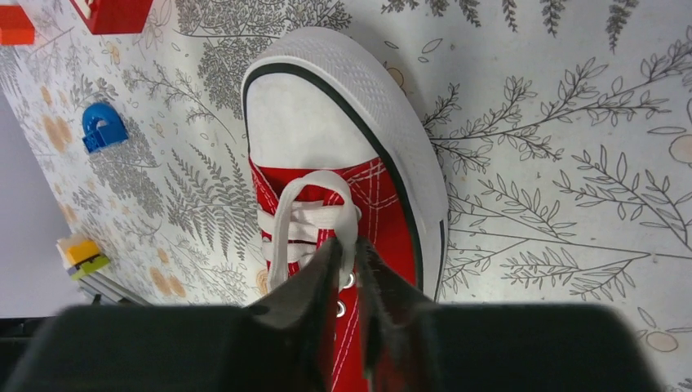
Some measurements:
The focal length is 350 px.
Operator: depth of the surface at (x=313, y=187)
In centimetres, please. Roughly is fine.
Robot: 15 centimetres
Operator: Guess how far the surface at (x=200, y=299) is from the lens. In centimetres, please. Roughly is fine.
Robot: 37 centimetres
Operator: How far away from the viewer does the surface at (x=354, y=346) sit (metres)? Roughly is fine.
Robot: 0.16 metres
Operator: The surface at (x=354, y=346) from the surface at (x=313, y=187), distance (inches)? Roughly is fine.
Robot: 3 inches
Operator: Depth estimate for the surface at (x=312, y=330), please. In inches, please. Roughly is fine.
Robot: 3 inches
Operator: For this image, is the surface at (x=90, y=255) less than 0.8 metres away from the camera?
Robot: yep
